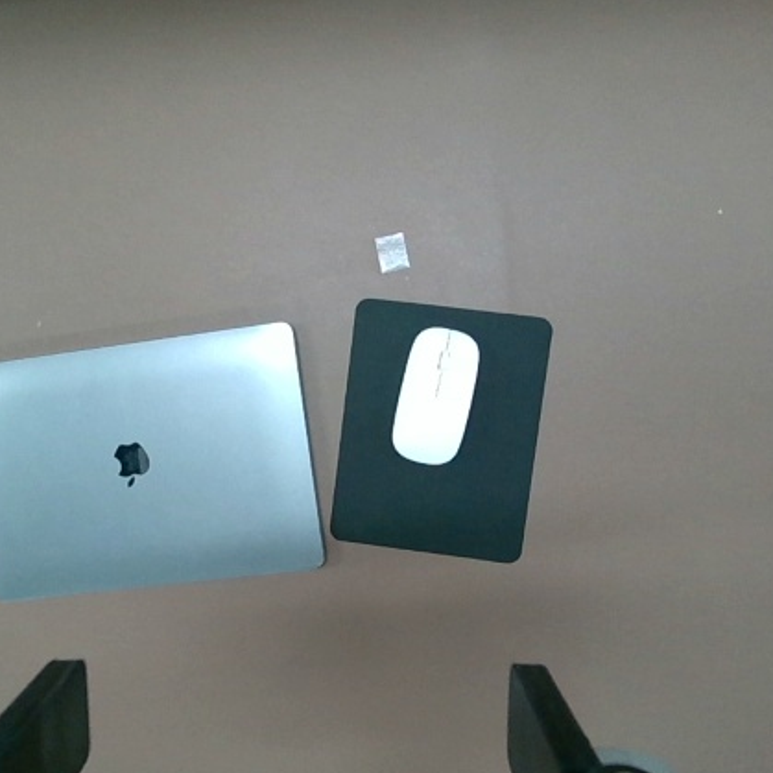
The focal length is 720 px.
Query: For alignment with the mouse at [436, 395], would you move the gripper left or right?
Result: right
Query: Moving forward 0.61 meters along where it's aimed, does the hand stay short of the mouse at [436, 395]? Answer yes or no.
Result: no
